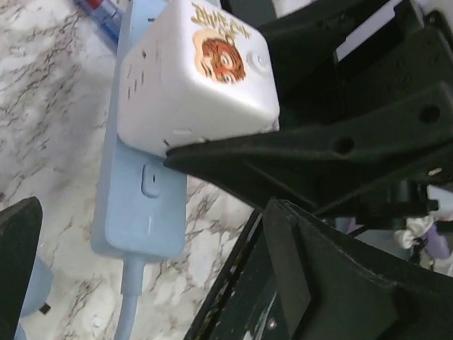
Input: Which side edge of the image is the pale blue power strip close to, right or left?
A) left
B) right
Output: A)
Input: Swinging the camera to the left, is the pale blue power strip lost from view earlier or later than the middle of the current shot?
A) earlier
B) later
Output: B)
